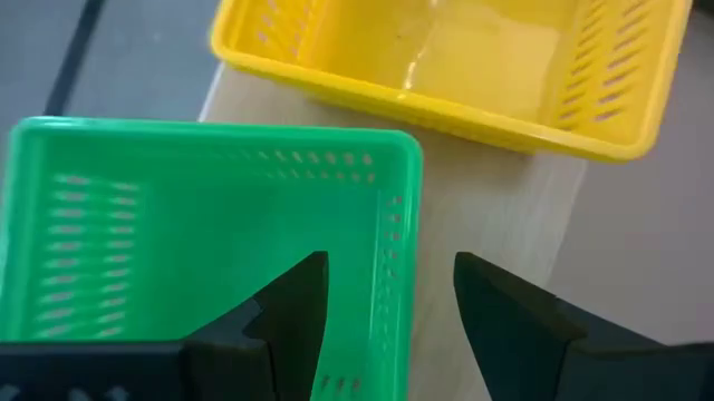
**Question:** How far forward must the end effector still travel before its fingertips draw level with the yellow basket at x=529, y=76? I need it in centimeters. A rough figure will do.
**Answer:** 11

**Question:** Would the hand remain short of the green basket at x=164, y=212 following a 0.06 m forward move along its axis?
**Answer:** yes

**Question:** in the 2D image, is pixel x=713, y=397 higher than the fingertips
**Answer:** no

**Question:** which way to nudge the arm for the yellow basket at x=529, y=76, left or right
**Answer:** right

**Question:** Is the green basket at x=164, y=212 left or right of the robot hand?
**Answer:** left

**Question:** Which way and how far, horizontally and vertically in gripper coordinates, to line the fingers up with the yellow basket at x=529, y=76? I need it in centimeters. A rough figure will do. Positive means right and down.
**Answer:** 8, -5

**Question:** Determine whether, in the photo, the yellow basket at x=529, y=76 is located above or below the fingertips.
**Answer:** above

